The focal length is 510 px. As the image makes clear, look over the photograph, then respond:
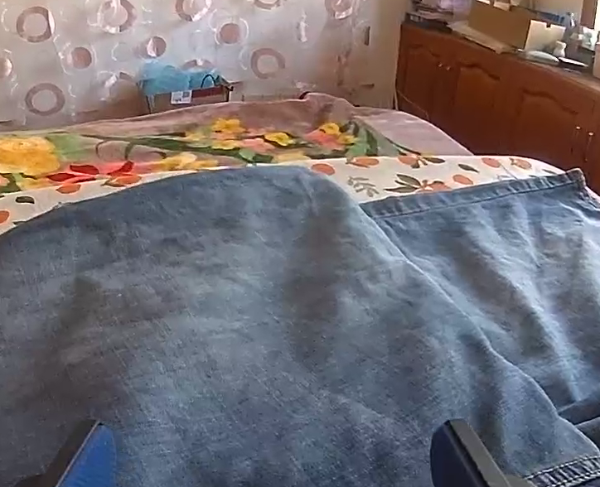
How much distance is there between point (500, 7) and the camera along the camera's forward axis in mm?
1656

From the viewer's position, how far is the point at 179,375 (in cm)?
18.0

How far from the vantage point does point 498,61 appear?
165.5 cm

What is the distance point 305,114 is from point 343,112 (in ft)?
0.397

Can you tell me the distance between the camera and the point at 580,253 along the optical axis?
342 millimetres

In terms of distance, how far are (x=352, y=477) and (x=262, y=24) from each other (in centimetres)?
200.6

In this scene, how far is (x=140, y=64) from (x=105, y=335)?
1.873 metres

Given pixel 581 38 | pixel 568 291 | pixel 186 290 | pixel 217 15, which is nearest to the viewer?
pixel 186 290

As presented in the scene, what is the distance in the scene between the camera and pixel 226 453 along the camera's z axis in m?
0.156

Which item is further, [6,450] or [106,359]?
[106,359]

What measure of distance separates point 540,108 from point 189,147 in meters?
1.136

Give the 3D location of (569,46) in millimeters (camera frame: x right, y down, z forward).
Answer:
(981, -737, 1577)

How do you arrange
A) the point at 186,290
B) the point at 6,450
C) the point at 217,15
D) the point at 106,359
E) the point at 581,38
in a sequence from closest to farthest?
the point at 6,450
the point at 106,359
the point at 186,290
the point at 581,38
the point at 217,15

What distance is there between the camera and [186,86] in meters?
1.786

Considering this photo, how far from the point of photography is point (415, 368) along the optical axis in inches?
7.74

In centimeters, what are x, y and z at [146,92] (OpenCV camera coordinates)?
(-57.7, -58.9, 183.4)

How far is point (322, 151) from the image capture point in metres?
1.186

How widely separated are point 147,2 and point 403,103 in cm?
116.9

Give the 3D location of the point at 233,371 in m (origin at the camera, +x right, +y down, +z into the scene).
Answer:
(-0.025, 0.048, 0.187)

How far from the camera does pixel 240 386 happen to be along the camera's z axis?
182mm

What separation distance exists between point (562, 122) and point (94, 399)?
64.16 inches

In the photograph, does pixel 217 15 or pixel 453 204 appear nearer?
pixel 453 204

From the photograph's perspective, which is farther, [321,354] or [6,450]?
[321,354]
